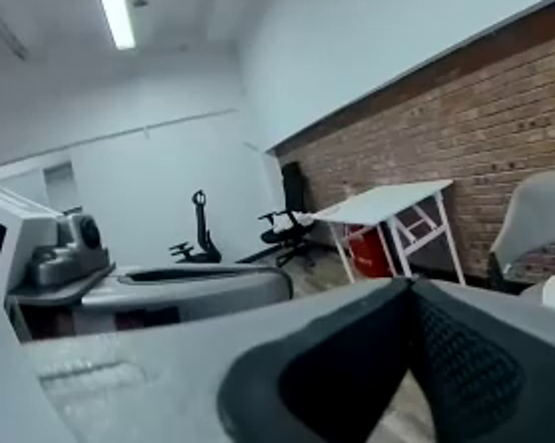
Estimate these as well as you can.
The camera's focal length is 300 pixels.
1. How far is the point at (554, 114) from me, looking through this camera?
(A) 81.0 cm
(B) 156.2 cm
A
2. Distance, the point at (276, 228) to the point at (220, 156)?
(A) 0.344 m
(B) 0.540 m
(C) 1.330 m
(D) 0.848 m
C
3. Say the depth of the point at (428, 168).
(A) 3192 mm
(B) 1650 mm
B
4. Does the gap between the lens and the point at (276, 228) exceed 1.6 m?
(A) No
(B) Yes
B
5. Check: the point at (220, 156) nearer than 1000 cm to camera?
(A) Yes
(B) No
A
